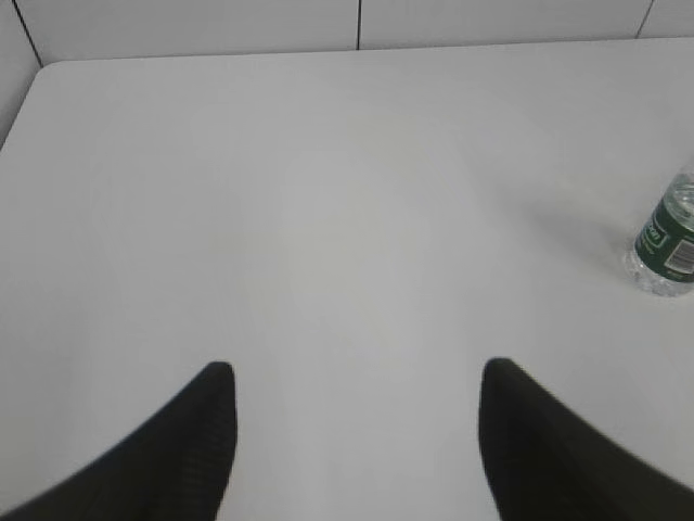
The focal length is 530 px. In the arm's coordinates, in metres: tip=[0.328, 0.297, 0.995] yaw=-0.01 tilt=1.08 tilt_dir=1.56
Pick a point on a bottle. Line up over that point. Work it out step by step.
Bottle: pixel (671, 242)
Where the gripper would land: below the image
Error right in the image ~ 0.248 m
Error up in the image ~ 0.224 m
Image right, in the arm's axes = (cos(yaw), sin(yaw)) = (cos(-0.01), sin(-0.01)) = (1.000, -0.010)
Image up, in the arm's axes = (-sin(yaw), cos(yaw)) = (0.010, 1.000)
Move = error right * image right + error up * image up = 0.248 * (1.000, -0.010) + 0.224 * (0.010, 1.000) = (0.250, 0.222) m
Target = tip + move = (0.328, 0.297) + (0.250, 0.222) = (0.578, 0.519) m
Distance to move = sqrt(0.250**2 + 0.222**2) = 0.334 m
Lined up before the move (within 0.02 m)? 0.334 >= 0.02, so no
